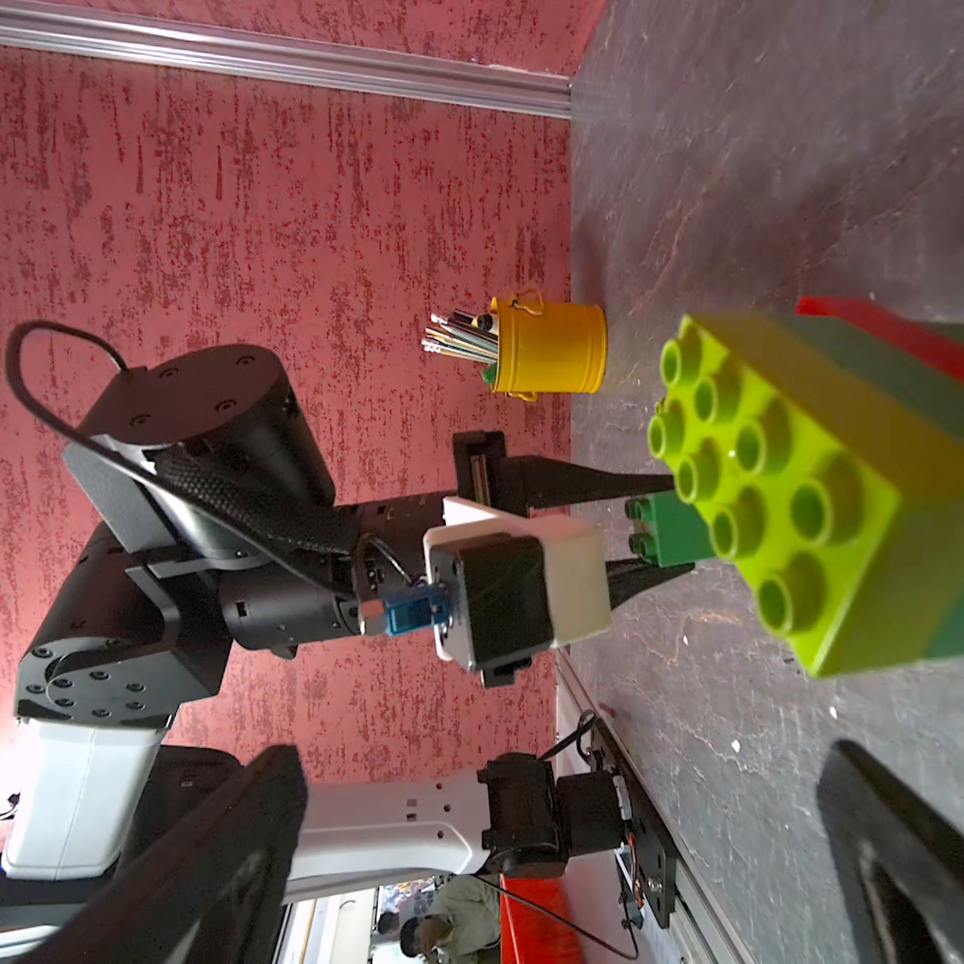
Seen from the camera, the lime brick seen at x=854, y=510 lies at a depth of 7.0 centimetres.
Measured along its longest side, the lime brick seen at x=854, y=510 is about 6.1 centimetres.
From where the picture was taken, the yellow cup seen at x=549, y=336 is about 55.4 centimetres away.
